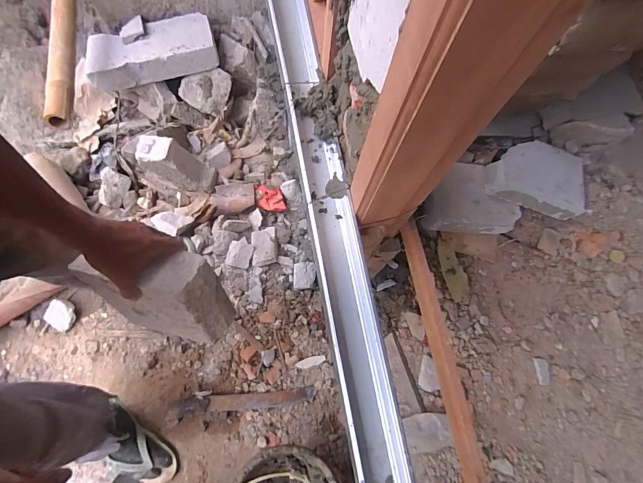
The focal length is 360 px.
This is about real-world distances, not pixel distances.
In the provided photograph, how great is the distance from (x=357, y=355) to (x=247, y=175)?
0.750m

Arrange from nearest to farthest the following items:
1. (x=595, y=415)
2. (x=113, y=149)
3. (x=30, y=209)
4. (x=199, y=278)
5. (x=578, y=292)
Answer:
(x=30, y=209) < (x=199, y=278) < (x=595, y=415) < (x=578, y=292) < (x=113, y=149)

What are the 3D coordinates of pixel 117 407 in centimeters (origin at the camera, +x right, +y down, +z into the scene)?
(-51.6, 41.7, 91.0)

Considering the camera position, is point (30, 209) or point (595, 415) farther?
point (595, 415)

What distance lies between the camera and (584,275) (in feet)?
3.469

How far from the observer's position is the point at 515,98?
101.1cm

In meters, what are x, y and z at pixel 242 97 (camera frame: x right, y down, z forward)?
(-0.268, -0.489, 1.228)

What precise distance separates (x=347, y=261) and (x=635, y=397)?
3.134ft

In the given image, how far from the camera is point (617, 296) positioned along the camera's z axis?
1.042 meters

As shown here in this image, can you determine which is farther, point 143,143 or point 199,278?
point 143,143

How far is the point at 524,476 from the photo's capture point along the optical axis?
897 millimetres

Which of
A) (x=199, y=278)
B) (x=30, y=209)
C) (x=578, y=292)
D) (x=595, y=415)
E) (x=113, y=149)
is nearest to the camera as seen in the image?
(x=30, y=209)

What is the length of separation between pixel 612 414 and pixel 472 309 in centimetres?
43.1

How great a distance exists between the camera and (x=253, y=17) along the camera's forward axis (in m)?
1.180

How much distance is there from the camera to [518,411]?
951 mm

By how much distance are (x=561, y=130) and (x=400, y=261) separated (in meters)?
0.660

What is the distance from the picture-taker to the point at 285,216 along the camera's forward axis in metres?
1.112

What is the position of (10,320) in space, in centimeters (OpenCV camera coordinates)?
(-85.2, 21.6, 98.8)

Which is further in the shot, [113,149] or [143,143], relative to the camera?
[113,149]

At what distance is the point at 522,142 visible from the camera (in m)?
1.100

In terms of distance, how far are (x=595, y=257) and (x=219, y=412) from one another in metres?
1.154

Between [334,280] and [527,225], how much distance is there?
0.781m

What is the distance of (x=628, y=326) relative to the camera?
1.018 meters
